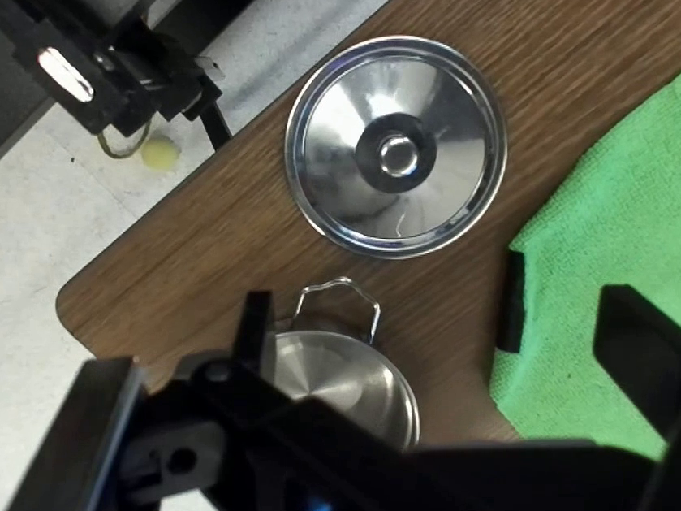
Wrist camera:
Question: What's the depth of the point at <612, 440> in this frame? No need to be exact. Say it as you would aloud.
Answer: Thirty-two centimetres.

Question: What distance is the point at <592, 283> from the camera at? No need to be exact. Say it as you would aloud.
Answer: Twenty-nine centimetres.

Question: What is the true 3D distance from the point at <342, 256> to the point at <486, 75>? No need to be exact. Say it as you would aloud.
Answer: Eleven centimetres.

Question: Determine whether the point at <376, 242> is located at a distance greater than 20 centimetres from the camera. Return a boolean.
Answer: True

